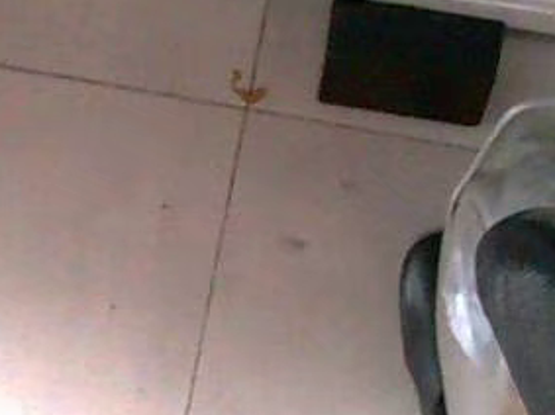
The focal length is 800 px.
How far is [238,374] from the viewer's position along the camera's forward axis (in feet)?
1.903

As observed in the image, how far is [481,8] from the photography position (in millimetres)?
483

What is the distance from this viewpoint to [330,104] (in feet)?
1.805

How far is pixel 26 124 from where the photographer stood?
57.6 cm

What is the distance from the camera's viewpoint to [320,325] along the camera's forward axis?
57.6 cm

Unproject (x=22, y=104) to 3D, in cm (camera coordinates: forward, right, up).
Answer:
(57.5, -19.1, 7.8)

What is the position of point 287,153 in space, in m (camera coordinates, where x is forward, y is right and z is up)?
(0.572, 0.006, 0.039)

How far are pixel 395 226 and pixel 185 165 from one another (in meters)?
0.156

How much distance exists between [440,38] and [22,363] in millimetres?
379

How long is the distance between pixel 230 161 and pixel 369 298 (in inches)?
5.49

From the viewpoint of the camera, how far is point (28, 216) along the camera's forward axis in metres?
0.578

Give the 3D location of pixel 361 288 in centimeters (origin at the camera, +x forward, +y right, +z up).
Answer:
(57.4, 5.9, -5.7)

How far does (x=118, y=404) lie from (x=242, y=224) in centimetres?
16.4

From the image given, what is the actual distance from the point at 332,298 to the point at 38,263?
219mm

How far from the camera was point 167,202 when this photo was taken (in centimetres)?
57.5

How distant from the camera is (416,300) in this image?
53.6cm

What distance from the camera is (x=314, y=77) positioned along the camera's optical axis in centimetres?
56.9
